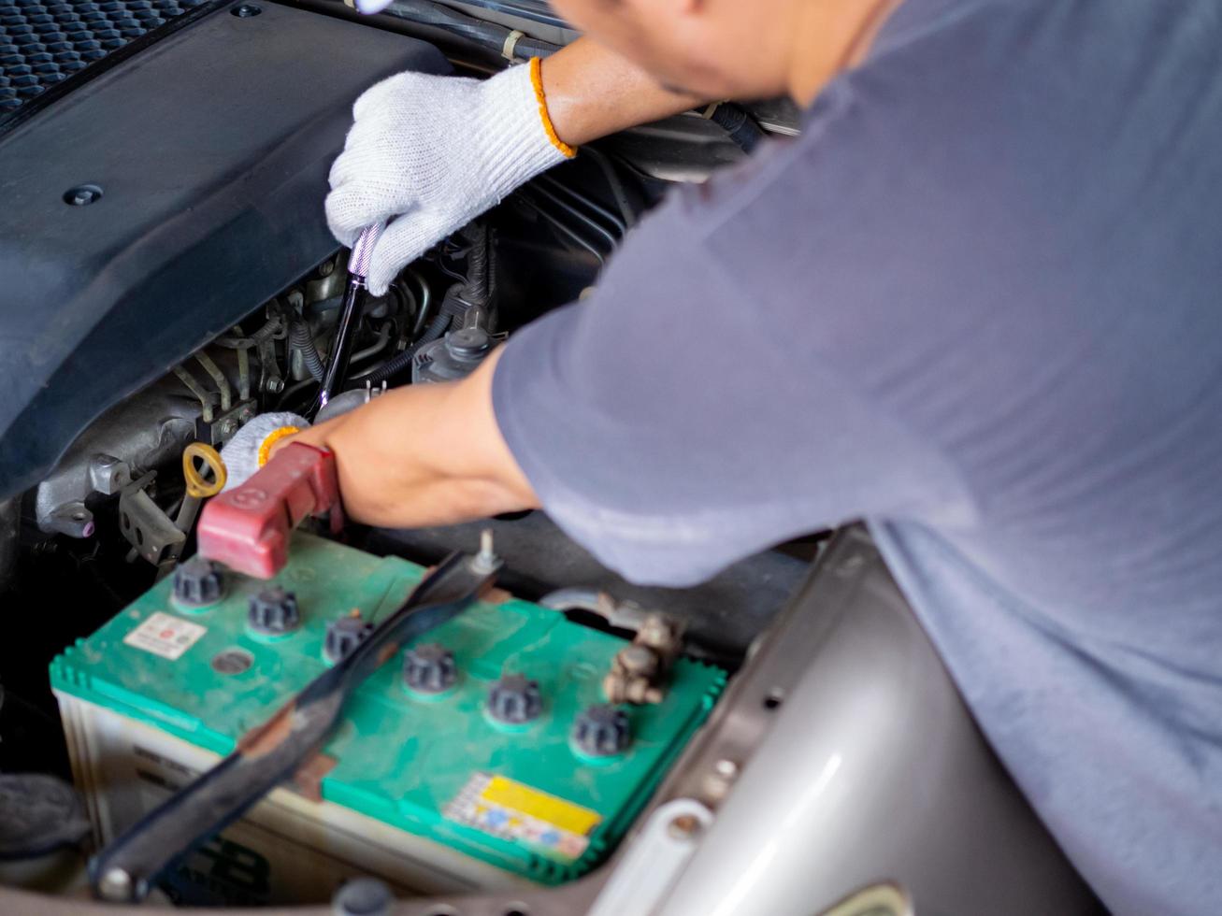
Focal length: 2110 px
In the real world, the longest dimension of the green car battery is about 26 centimeters.
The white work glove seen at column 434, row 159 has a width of 9 centimeters.
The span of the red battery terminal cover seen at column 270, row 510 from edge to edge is 4 centimeters.
